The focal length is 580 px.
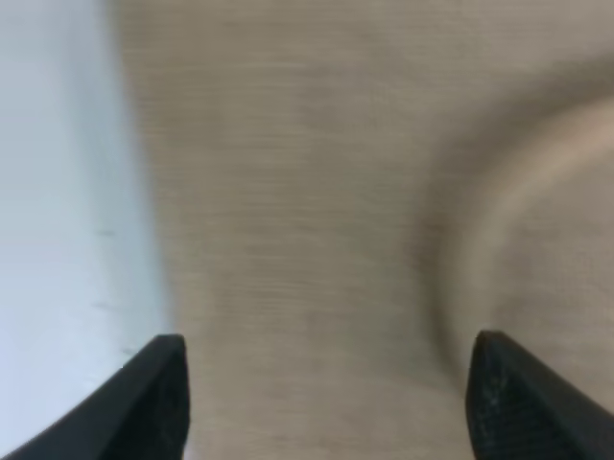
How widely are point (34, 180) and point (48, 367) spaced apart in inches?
3.56

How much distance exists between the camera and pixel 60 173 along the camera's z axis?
24.3cm

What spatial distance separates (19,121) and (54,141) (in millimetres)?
15

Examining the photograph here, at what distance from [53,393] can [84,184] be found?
105 mm

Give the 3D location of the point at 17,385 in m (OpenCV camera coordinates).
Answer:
(-0.137, 0.075, 0.279)

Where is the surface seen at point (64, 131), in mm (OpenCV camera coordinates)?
(-98, -39, 239)

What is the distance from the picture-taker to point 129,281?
9.99 inches

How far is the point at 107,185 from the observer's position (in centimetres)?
24.3

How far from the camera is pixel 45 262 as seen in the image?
257 millimetres

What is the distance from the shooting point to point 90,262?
0.836 feet

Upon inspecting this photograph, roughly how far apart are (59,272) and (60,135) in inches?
2.40

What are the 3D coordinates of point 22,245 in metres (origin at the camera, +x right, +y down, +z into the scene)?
(-0.123, 0.008, 0.255)

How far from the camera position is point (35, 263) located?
0.258 meters

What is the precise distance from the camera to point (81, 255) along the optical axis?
0.254 meters

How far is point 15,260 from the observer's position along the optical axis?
0.258 meters

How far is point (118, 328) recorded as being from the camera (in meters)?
0.262
